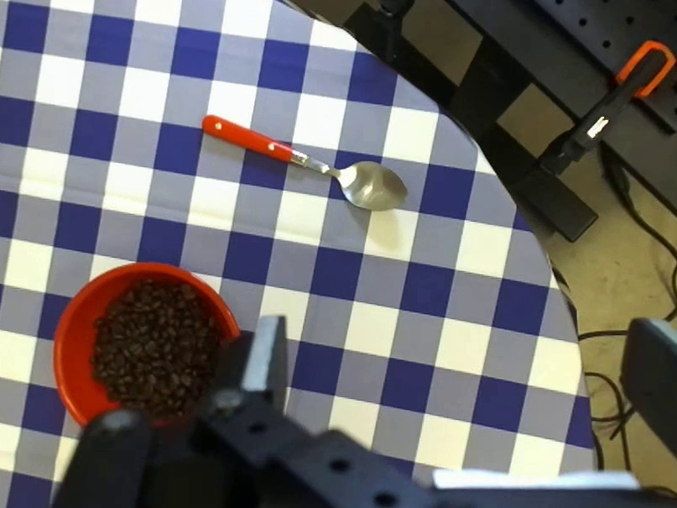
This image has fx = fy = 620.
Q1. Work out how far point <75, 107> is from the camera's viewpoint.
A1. 22.5 inches

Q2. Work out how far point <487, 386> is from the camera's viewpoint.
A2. 21.3 inches

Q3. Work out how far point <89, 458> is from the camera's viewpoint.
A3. 3.9 inches

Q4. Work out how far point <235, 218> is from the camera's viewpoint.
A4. 22.0 inches

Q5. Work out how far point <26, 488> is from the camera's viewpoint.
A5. 22.9 inches

